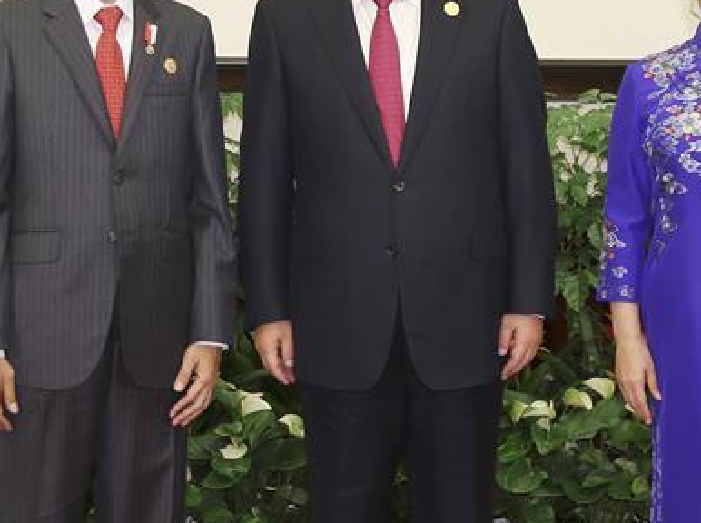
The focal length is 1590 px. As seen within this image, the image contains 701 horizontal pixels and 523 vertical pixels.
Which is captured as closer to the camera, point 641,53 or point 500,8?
point 500,8

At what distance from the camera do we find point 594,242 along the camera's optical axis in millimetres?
4257

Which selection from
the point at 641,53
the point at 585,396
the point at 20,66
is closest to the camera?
the point at 20,66

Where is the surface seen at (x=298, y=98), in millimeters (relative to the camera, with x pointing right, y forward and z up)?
(-90, 2739, 281)

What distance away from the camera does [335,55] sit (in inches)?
107

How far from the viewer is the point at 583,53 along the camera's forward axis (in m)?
4.90

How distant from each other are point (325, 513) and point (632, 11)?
260 cm

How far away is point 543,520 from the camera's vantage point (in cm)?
388

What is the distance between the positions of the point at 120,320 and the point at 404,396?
0.52 metres

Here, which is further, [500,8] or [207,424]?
[207,424]

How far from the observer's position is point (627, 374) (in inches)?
111

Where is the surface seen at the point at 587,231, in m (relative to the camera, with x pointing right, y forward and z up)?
(0.63, 4.28, 0.08)

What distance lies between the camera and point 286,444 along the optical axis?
3898 millimetres

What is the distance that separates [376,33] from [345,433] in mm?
696

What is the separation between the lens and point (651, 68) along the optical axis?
2.81 m

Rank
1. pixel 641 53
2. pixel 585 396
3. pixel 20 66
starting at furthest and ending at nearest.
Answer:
pixel 641 53, pixel 585 396, pixel 20 66

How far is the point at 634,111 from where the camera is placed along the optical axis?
281 cm

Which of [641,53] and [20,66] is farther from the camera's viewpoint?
[641,53]

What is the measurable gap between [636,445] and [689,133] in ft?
4.86

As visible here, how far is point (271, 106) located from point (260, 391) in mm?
1532

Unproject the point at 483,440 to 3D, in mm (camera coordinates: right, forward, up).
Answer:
(232, 2785, -311)

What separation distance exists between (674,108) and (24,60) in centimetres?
110

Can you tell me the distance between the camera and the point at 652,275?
2766 mm
